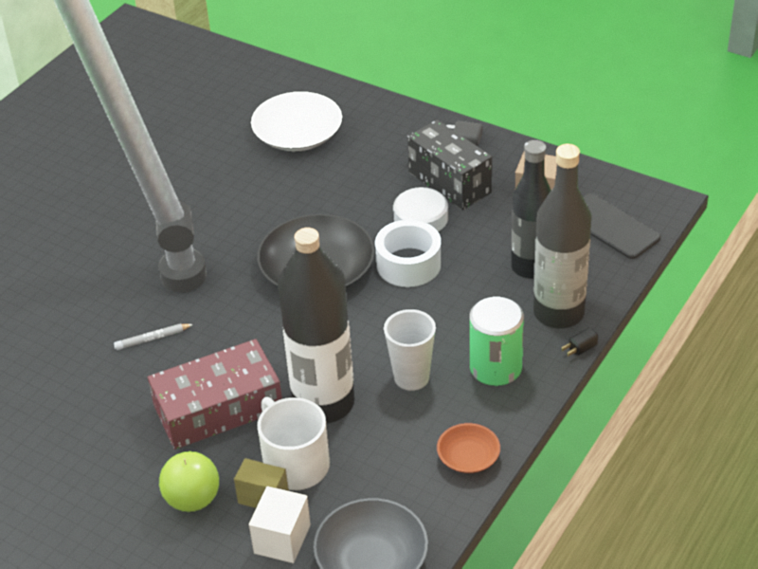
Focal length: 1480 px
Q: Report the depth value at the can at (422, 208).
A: 7.6 feet
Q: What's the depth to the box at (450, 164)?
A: 7.7 feet
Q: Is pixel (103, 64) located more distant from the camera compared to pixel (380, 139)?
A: no
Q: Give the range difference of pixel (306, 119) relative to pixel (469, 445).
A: 1.8 feet
